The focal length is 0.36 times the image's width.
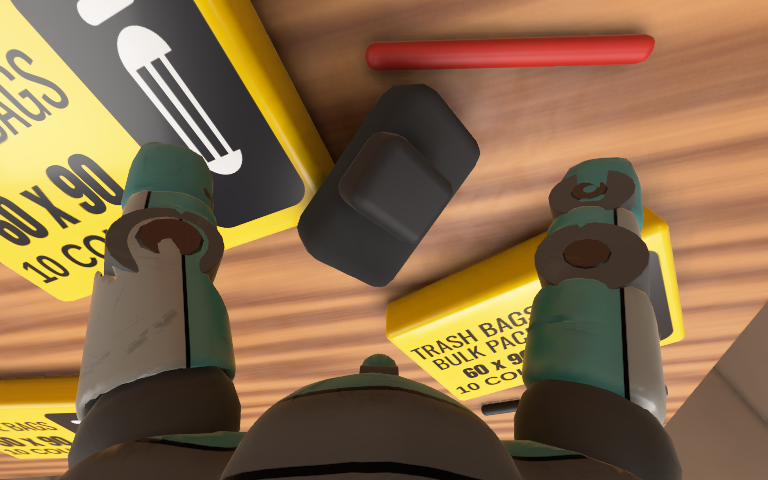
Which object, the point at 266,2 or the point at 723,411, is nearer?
the point at 266,2

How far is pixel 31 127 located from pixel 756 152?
0.513 m

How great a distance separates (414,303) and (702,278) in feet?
1.019

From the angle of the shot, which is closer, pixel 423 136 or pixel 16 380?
pixel 423 136

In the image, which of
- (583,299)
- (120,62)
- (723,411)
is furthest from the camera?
(723,411)

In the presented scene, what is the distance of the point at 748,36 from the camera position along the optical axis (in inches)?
7.32

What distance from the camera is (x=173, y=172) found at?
0.084 metres

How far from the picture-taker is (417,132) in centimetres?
15.9

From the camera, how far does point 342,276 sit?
0.321 meters

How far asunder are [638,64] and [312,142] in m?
0.226

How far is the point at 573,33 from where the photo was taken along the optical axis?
0.186 metres

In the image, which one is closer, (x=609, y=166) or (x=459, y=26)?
(x=609, y=166)

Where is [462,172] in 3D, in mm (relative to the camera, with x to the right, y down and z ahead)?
(50, -43, 184)

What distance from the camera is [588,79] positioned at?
202 millimetres

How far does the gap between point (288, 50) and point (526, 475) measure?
237mm

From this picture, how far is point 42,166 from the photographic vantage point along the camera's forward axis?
194 mm

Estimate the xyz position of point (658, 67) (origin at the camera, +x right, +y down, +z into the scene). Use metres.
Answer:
(0.185, -0.116, 0.197)

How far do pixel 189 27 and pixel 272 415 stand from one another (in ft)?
0.628

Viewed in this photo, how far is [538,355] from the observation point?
6.0cm

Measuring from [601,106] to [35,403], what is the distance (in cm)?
77.6

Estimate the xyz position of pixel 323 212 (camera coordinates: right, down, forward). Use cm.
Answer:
(-3.4, -1.6, 16.6)

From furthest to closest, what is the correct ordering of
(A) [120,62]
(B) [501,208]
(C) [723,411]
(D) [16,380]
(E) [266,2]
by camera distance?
1. (C) [723,411]
2. (D) [16,380]
3. (B) [501,208]
4. (E) [266,2]
5. (A) [120,62]

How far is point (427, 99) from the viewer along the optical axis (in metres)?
0.156
